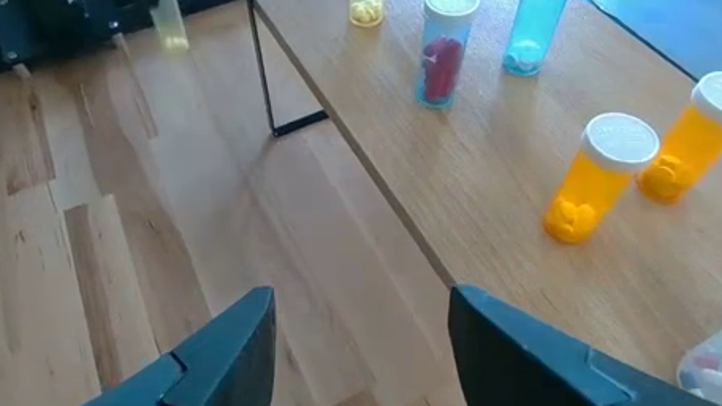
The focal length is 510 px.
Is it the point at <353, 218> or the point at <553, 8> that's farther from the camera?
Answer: The point at <353, 218>
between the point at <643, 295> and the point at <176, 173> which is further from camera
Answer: The point at <176, 173>
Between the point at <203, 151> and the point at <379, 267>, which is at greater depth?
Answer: The point at <203, 151>
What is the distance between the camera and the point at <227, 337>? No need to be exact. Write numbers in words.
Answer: Seventy-seven millimetres
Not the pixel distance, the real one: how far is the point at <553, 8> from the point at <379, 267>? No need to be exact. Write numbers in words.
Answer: Two hundred twelve millimetres
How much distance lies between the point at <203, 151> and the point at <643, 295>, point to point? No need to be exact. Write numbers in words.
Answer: Three hundred sixty-six millimetres
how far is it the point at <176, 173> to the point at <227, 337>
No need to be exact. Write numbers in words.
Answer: Four hundred millimetres
